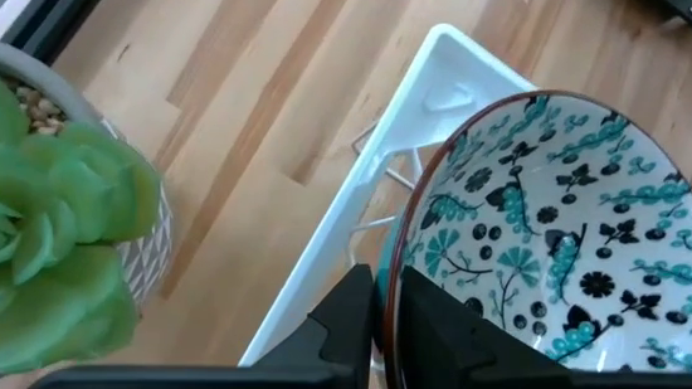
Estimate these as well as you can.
I need to move sideways to line up with the green potted plant at pixel [59, 212], and the move is 0.100 m left.
The distance separating the patterned bowl at pixel [554, 231] from the fingertips is 0.082 m.
Viewed through the wrist-mounted camera, the green potted plant at pixel [59, 212] is displaced vertically from the gripper's boresight by 0.014 m up.
